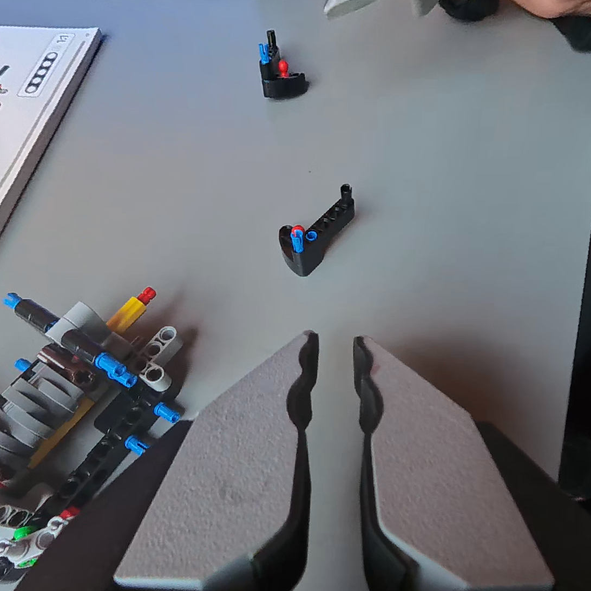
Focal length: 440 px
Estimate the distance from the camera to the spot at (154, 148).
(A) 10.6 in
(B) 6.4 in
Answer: A
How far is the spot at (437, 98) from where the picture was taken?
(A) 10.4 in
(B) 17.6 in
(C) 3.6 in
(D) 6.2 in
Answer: A
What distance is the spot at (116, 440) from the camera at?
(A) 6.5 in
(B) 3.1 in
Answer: A
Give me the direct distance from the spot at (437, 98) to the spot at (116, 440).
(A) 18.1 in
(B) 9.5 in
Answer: B
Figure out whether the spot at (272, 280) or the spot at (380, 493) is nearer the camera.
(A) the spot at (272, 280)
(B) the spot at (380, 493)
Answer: B
